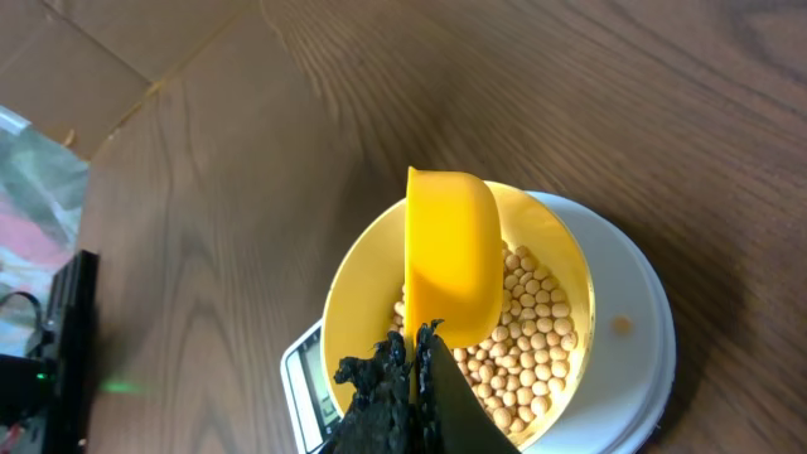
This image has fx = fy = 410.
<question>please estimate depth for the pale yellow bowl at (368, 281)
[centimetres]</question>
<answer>Looks like 20.9 centimetres.</answer>
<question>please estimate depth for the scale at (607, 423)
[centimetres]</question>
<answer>Looks like 15.9 centimetres.</answer>
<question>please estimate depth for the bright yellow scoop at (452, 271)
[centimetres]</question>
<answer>Looks like 12.6 centimetres.</answer>
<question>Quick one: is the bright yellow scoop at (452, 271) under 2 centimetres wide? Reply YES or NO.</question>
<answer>NO.</answer>
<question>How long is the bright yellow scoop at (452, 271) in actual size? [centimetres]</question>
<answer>That's around 5.9 centimetres.</answer>
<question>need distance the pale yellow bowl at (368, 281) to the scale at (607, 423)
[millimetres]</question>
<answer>120 millimetres or so.</answer>
